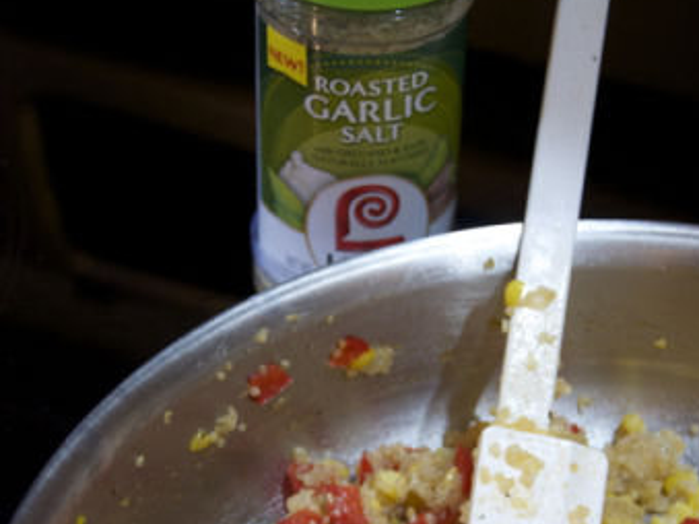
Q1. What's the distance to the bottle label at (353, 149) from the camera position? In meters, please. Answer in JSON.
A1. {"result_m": 0.574}

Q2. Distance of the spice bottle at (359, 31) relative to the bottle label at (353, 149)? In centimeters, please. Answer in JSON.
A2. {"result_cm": 3.7}

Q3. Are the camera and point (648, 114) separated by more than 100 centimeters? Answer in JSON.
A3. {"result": false}

